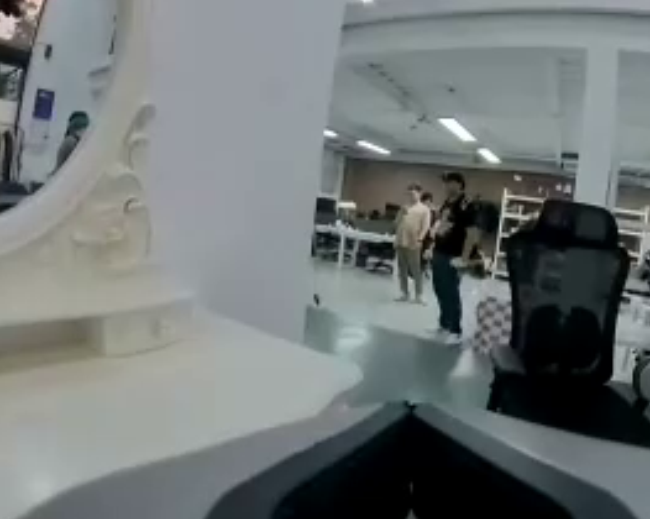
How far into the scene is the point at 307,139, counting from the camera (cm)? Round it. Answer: I'd say 116 cm.
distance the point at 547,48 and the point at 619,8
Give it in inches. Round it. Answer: Close to 27 in.
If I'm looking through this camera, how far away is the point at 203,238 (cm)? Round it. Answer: 89 cm.
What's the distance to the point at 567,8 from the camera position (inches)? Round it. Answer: I'd say 84 in.
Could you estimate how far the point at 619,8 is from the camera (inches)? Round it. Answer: I'd say 75 in.
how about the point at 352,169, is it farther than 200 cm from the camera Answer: Yes
